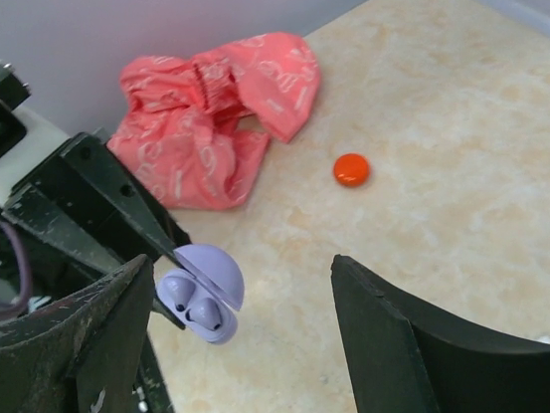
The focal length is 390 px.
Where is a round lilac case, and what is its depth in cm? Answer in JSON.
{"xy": [197, 291], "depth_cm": 20.3}
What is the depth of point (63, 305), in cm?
9.4
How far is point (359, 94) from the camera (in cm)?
60.9
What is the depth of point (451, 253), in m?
0.446
